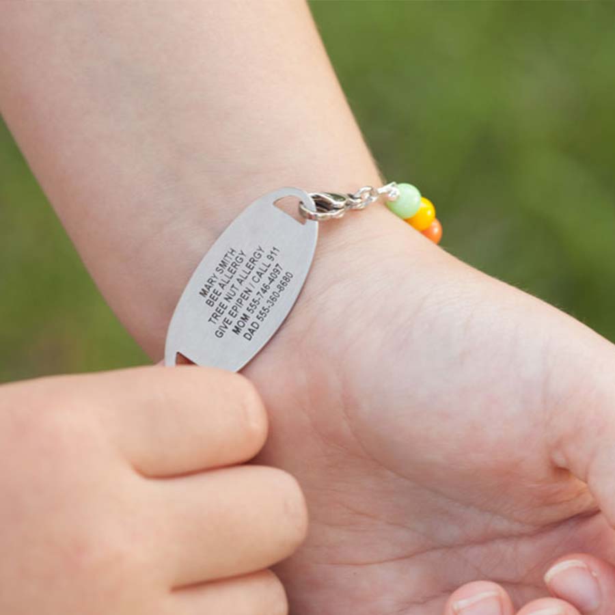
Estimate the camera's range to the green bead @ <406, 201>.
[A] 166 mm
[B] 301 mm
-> [B] 301 mm
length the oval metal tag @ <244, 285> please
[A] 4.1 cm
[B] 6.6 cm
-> [A] 4.1 cm
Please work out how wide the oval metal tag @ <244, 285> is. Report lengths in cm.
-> 1.9 cm
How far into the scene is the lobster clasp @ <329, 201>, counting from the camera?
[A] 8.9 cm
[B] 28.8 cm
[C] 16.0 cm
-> [B] 28.8 cm
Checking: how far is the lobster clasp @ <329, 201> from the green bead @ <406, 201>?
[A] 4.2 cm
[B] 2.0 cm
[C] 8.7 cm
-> [B] 2.0 cm
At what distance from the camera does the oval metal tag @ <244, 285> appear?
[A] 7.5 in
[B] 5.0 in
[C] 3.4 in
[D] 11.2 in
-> [D] 11.2 in
